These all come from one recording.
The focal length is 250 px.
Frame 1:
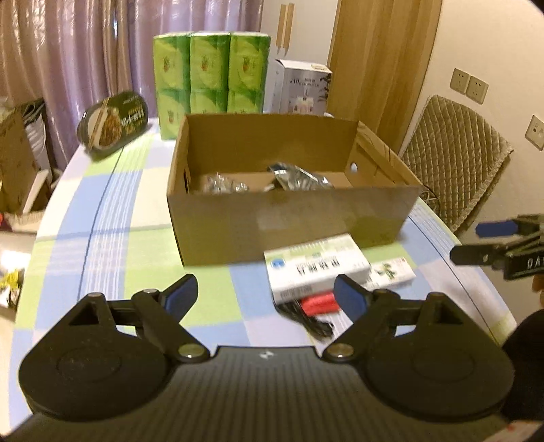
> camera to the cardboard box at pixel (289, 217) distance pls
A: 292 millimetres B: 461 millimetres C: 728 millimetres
A
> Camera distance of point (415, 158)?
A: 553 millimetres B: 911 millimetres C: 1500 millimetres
B
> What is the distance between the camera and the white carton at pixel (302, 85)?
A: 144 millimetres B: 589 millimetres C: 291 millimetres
B
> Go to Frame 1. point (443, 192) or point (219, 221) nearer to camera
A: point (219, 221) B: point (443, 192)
A
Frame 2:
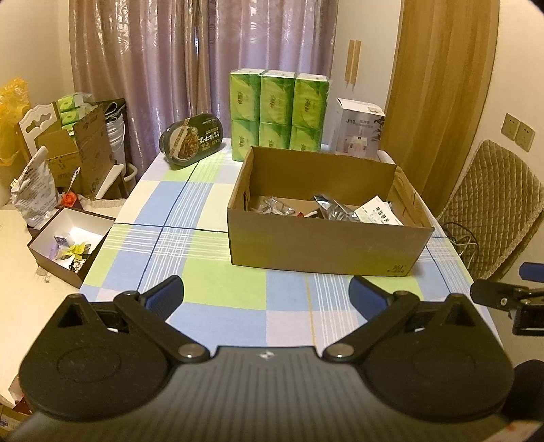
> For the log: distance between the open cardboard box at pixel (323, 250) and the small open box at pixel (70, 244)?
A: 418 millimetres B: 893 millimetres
B
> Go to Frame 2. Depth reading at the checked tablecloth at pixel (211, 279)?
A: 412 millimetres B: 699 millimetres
A
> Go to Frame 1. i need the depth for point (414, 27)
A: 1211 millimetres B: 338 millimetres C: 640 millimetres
C
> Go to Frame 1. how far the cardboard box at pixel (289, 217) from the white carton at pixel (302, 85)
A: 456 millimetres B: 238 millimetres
A
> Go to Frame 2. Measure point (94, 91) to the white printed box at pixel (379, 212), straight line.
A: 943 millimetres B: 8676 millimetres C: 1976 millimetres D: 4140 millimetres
C
